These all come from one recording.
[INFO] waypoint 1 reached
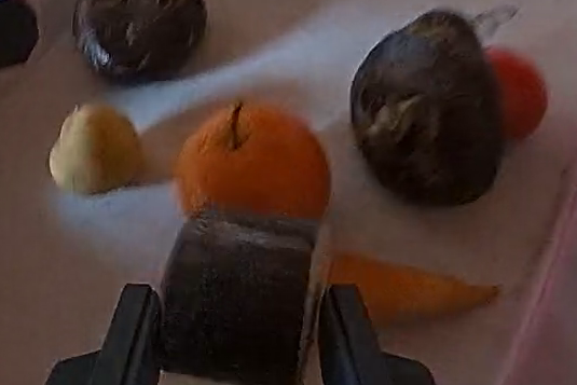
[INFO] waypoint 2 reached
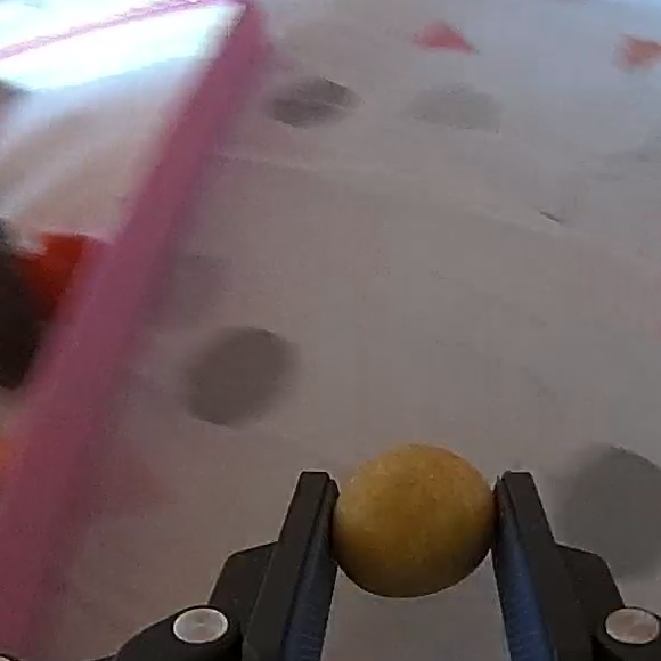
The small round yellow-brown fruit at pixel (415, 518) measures 25 millimetres across.
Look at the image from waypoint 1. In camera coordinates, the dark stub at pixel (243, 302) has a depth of 107 millimetres.
